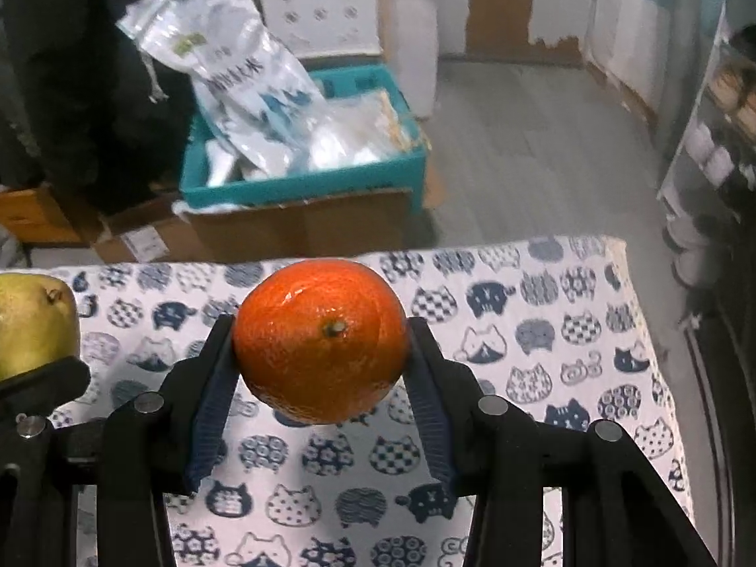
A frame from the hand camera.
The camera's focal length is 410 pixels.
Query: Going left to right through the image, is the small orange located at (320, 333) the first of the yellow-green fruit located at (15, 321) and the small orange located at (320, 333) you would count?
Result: No
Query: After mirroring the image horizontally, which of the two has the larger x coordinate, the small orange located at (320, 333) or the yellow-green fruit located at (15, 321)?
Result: The yellow-green fruit
